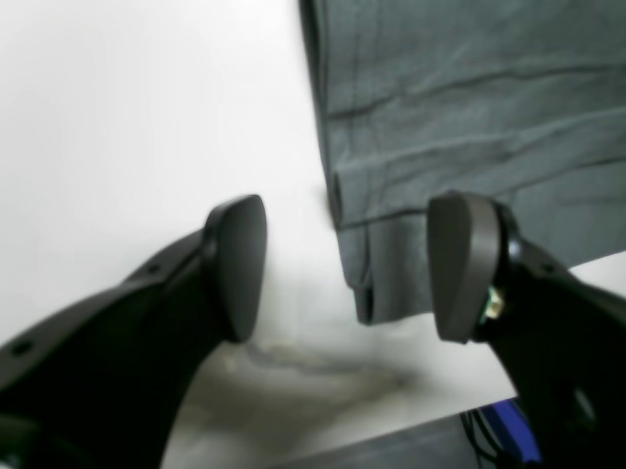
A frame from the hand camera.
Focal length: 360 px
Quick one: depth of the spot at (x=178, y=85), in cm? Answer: 14.0 cm.
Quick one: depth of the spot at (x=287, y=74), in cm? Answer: 14.1 cm.
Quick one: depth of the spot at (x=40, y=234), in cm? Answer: 15.8 cm.
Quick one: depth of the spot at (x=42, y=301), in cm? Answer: 17.0 cm.
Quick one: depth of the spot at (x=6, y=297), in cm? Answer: 16.7 cm.
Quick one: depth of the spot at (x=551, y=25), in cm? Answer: 14.2 cm.
